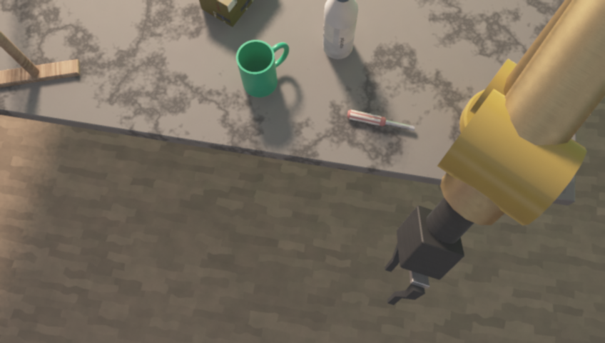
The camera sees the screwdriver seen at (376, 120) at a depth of 94 centimetres.
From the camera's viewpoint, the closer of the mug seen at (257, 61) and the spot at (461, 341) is the mug seen at (257, 61).
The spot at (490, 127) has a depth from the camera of 52 centimetres.
